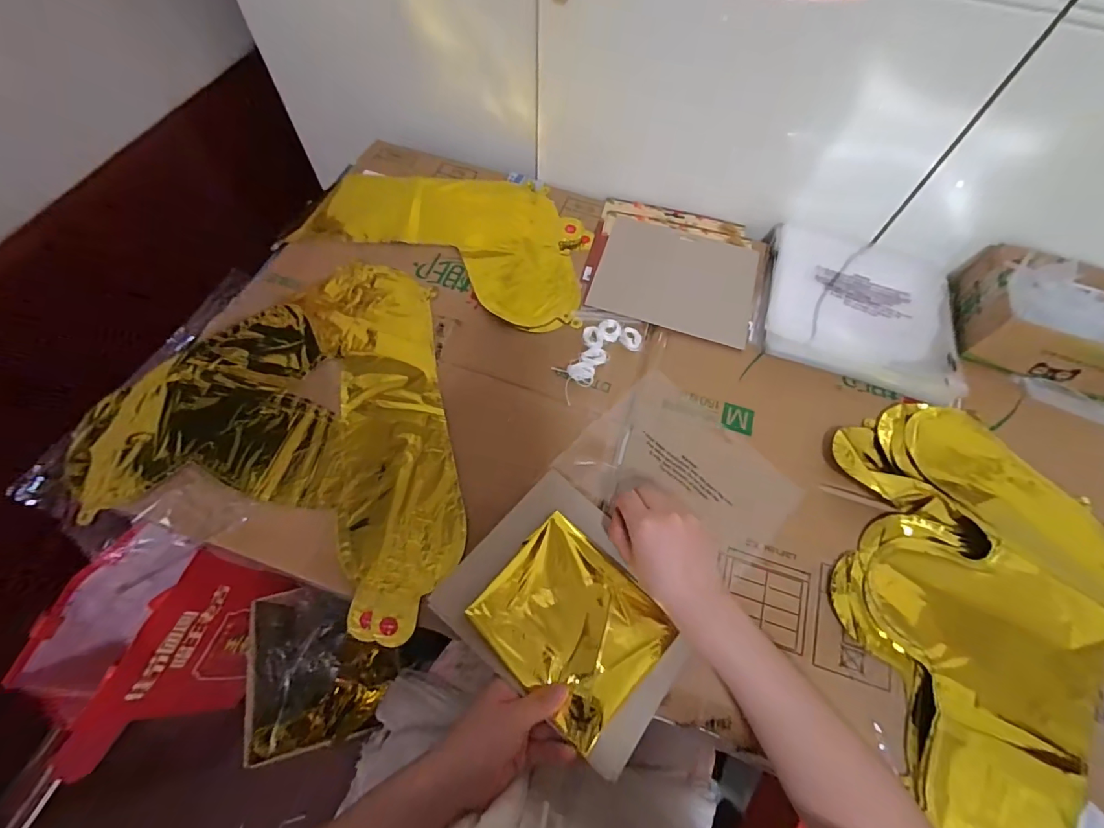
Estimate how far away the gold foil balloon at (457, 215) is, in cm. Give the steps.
Opposite edges: (305, 220), (577, 324)
Real size ≈ 37.3 cm
Apparent size = sqrt((577 - 305)^2 + (324 - 220)^2) = 291 px
Focal length ≈ 480 px
Distance from the camera = focal length * real size / apparent size = 480 * 37.3 / 291 = 61.5 cm
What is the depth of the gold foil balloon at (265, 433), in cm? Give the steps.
Opposite edges: (63, 463), (455, 460)
Real size ≈ 40.3 cm
Apparent size = sqrt((455 - 63)^2 + (463 - 460)^2) = 392 px
Distance from the camera = focal length * real size / apparent size = 480 * 40.3 / 392 = 49.3 cm
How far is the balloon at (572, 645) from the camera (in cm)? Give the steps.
Opposite edges: (502, 568), (632, 691)
Real size ≈ 14.9 cm
Apparent size = sqrt((632 - 502)^2 + (691 - 568)^2) = 179 px
Distance from the camera = focal length * real size / apparent size = 480 * 14.9 / 179 = 40.0 cm
